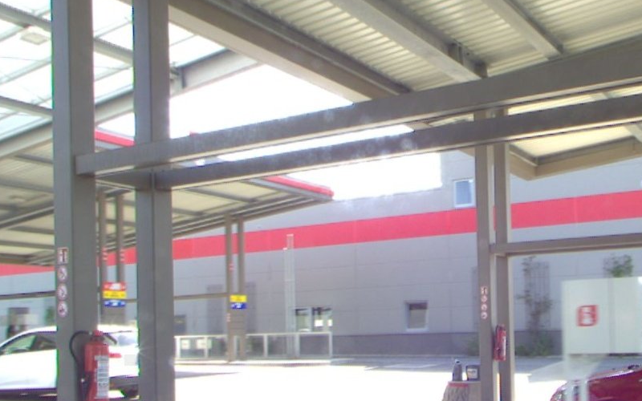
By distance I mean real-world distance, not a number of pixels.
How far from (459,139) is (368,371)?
20.3m

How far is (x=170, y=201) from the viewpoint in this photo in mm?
6252

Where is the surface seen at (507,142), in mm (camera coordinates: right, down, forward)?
(1104, -331, 4612)

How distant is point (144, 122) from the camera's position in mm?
6258

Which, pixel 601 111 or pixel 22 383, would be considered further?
pixel 22 383

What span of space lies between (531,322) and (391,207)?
27.2 feet

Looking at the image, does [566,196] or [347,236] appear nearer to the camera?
[566,196]

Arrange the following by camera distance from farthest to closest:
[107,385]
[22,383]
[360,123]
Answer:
[22,383], [107,385], [360,123]

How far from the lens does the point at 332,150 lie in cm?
525

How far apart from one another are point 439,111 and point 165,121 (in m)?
2.89

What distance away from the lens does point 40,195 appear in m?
28.5

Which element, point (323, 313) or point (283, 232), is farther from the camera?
point (323, 313)

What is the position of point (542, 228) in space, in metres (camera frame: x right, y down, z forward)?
(8.99, 1.02, 31.29)

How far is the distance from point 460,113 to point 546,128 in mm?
688

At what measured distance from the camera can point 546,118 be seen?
4.40 meters

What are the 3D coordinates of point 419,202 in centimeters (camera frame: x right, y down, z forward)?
(441, 6, 3478)

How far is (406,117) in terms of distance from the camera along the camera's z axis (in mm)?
4139

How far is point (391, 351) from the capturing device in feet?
113

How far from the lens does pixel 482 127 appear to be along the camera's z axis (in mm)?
4597

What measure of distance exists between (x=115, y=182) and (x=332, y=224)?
104 ft

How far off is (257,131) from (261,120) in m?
0.10

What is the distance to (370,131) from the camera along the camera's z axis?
172 inches

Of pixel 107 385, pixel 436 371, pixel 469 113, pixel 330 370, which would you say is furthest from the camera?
pixel 330 370
